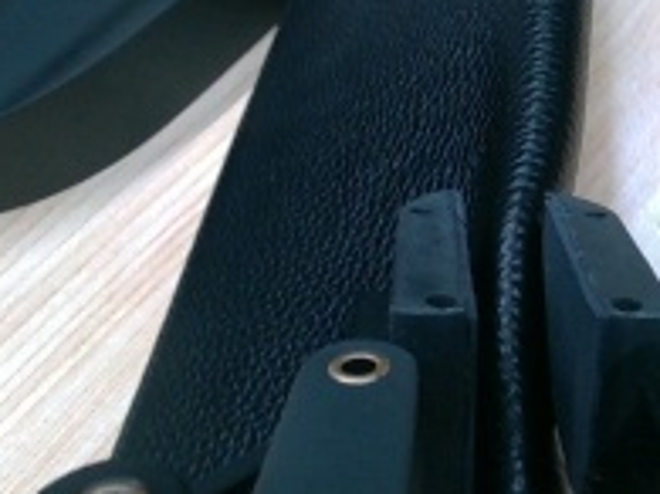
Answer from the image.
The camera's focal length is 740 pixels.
Which has the larger distance to the camera, pixel (539, 488) or the black leather wallet at (424, 96)? Reply in plain English. Between pixel (539, 488) and the black leather wallet at (424, 96), the greater distance from the camera belongs to the black leather wallet at (424, 96).
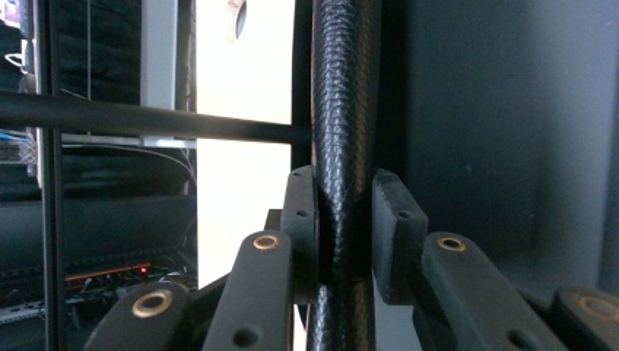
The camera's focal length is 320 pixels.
Which has the larger distance to the camera, pixel (542, 211) or pixel (146, 234)? Reply in plain English. Between pixel (542, 211) and pixel (146, 234), the greater distance from the camera belongs to pixel (146, 234).
